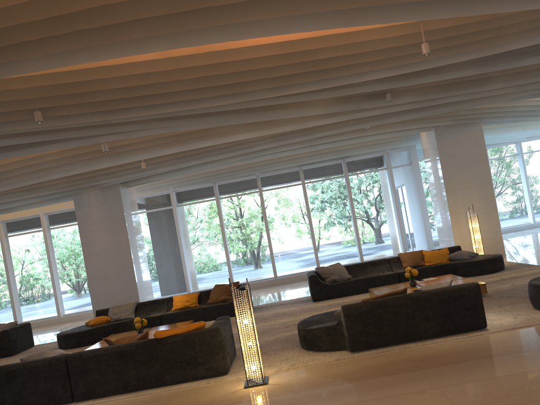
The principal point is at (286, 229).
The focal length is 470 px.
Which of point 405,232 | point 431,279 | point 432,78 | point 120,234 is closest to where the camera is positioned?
point 432,78

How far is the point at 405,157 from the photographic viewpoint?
14.9 m

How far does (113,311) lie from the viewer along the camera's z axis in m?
10.3

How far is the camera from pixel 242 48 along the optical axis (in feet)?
19.5

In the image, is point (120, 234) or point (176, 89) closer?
point (176, 89)

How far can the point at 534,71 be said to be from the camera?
27.7ft

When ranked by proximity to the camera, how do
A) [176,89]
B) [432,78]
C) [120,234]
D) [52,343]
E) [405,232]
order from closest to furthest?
[176,89] < [432,78] < [52,343] < [120,234] < [405,232]

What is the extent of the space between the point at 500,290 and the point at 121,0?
683 cm

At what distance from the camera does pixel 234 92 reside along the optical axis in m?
6.43

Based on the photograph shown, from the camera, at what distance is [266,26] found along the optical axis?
15.1 feet

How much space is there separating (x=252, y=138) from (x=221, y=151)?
2.66 feet

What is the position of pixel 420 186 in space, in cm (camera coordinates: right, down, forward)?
(420, -133, 1463)

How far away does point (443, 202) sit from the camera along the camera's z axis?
12.5 metres

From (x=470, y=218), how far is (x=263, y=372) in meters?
7.68

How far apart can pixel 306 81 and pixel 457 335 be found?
386cm

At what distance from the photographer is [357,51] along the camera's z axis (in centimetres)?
620

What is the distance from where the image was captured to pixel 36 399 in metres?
5.56

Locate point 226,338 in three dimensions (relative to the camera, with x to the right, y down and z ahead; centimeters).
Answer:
(-74, 136, 583)

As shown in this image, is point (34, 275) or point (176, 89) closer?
point (176, 89)

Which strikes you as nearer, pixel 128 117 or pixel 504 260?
pixel 128 117

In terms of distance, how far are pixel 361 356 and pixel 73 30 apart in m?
4.45

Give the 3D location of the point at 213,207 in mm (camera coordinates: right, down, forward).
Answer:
(-2300, -699, 14862)

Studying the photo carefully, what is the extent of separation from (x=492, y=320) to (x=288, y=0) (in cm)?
447
